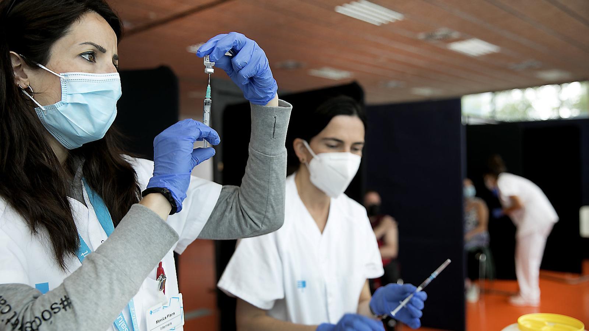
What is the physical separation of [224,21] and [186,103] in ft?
19.6

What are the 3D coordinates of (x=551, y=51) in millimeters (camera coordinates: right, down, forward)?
(1366, -605, 2404)

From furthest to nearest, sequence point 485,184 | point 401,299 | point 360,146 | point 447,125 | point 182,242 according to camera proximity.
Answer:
point 485,184, point 447,125, point 360,146, point 401,299, point 182,242

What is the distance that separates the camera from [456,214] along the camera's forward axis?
3.30 m

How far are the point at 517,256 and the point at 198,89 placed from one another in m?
3.96

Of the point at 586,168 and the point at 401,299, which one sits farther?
the point at 586,168

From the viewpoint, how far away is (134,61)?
15.4 feet

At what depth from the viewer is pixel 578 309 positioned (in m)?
1.61

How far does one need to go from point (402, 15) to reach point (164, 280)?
1.36m

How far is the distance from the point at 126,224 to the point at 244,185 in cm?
39

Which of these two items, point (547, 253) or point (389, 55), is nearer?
point (389, 55)

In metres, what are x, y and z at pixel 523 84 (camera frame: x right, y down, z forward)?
(1.23, -0.44, 2.43)

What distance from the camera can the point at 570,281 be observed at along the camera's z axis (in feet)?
15.4

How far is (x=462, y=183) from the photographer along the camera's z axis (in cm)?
327

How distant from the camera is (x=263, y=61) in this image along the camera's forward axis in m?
0.91

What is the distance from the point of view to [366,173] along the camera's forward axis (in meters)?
3.65

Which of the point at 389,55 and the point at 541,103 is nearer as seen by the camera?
the point at 541,103

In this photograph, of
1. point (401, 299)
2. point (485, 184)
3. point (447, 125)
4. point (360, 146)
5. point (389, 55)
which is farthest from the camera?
point (485, 184)

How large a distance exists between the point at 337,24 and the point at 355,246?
118 cm

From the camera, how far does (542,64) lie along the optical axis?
2.97 metres

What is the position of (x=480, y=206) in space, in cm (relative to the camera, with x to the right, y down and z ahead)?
(193, 43, 469)

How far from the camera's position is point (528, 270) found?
419cm

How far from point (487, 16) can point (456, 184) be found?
5.74 feet
